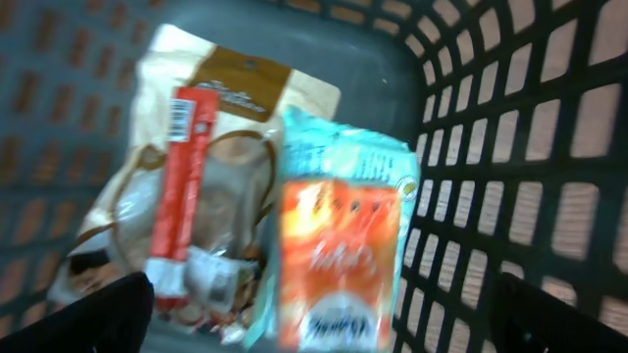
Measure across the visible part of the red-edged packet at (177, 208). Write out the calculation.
True size ≈ 16.4 cm
Endpoints: (161, 310), (197, 88)
Size in pixels = √((197 - 161)² + (310 - 88)²) = 225 px
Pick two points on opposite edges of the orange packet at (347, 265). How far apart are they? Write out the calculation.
True size ≈ 5.1 cm
Endpoints: (282, 264), (395, 266)
Size in pixels = √((395 - 282)² + (266 - 264)²) = 113 px
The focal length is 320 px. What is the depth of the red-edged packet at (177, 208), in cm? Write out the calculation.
Distance = focal length × true size / size in pixels = 320 × 16.4 / 225 = 23.3 cm
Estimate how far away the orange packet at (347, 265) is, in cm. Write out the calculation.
Distance = focal length × true size / size in pixels = 320 × 5.1 / 113 = 14.4 cm
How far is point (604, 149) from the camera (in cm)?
10.7
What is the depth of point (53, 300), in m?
0.222
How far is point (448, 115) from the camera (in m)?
0.217
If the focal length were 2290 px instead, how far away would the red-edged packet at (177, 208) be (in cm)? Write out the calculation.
Distance = focal length × true size / size in pixels = 2290 × 16.4 / 225 = 166.9 cm
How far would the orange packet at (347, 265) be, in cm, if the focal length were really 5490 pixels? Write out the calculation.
Distance = focal length × true size / size in pixels = 5490 × 5.1 / 113 = 247.8 cm
